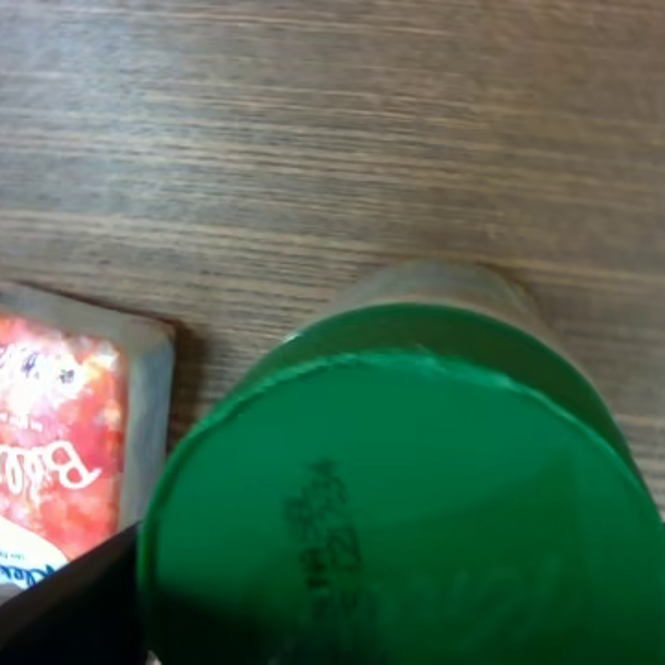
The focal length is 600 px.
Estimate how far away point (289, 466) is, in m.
0.068
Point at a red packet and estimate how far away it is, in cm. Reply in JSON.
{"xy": [48, 368], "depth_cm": 13.0}
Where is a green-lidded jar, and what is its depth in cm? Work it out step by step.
Pixel: (401, 519)
Opposite edges: (169, 463), (632, 463)
Size in the image = 632 − 169 = 463 px
True size ≈ 5.3 cm
Depth = focal length × true size ÷ size in the image = 600 × 5.3 ÷ 463 = 6.9 cm
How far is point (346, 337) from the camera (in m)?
0.071
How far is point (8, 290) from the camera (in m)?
0.147
